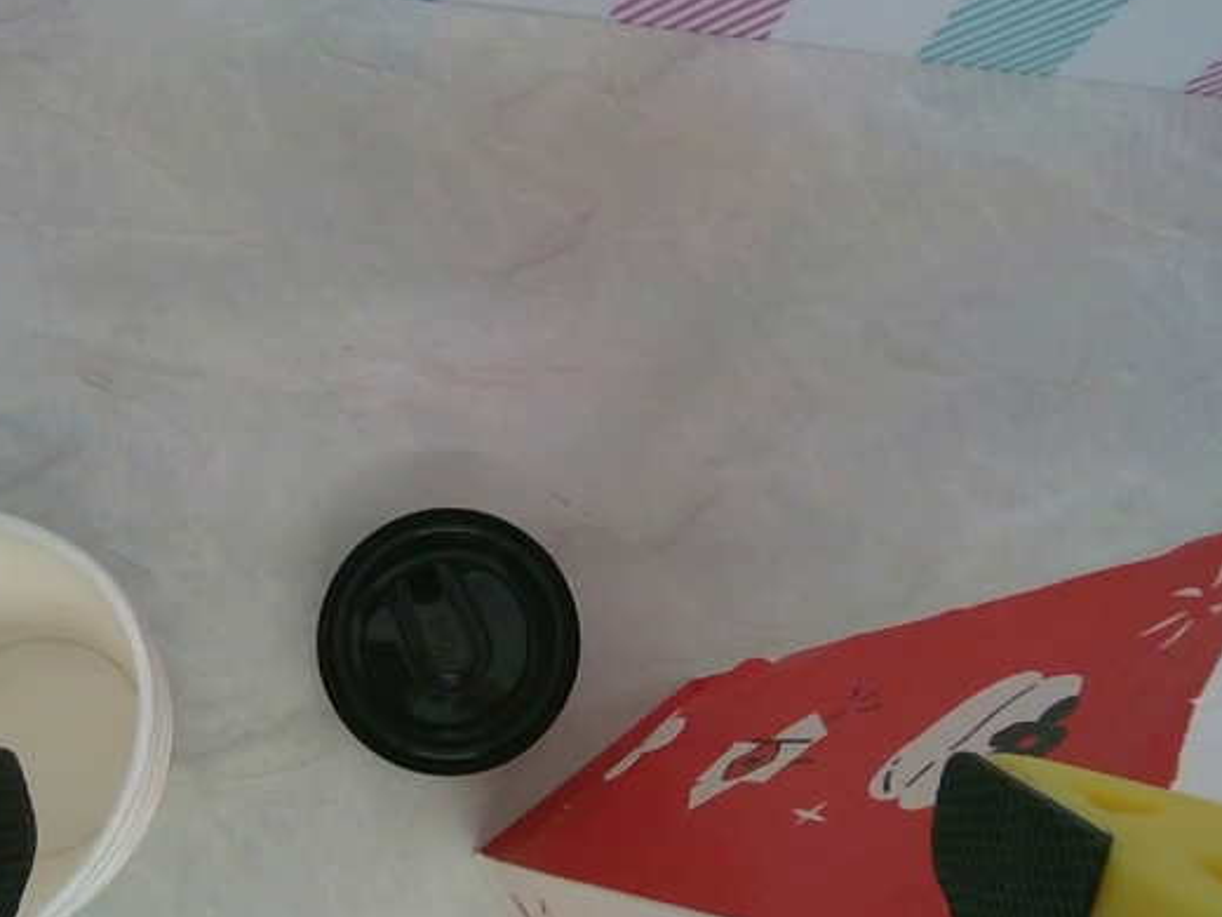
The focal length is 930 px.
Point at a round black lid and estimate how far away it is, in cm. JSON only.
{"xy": [450, 640], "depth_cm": 33.1}
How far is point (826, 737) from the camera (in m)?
0.208
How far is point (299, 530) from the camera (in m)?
0.353
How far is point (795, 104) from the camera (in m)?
0.474
